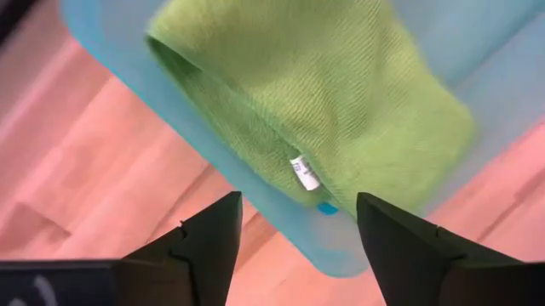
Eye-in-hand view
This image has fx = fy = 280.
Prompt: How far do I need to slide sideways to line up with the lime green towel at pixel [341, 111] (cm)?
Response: right by 2.5cm

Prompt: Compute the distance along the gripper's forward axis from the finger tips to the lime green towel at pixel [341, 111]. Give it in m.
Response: about 0.049m

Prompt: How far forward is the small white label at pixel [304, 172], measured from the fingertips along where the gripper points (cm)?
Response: about 3.8cm

